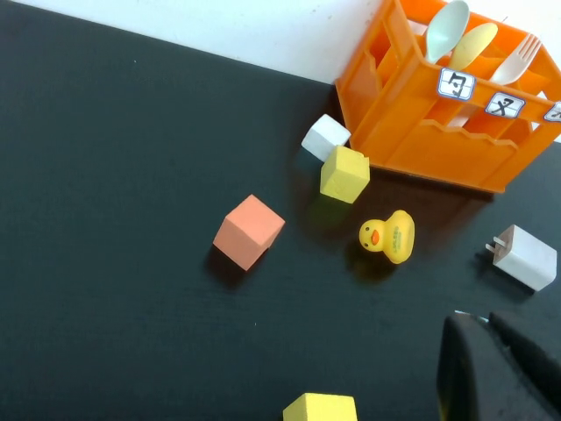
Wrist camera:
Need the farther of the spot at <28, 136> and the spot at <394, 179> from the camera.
the spot at <394, 179>
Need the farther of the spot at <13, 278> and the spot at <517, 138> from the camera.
the spot at <517, 138>
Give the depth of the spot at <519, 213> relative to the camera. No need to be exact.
66 cm
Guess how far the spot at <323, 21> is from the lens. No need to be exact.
60 cm
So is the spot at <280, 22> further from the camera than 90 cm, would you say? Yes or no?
no
